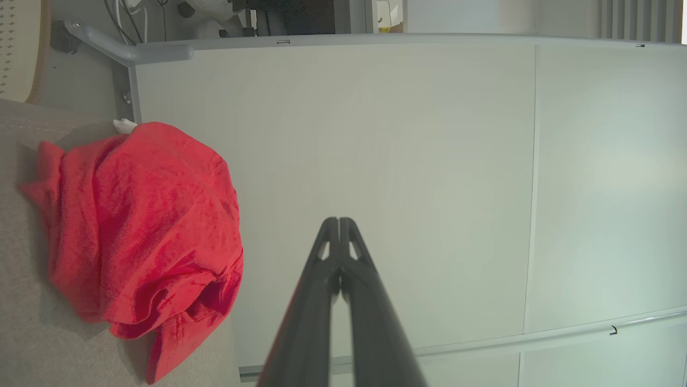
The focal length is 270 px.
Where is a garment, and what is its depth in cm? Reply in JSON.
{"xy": [132, 195], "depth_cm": 19.2}
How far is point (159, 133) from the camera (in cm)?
26.1
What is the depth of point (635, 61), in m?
0.718
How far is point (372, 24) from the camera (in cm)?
72.1
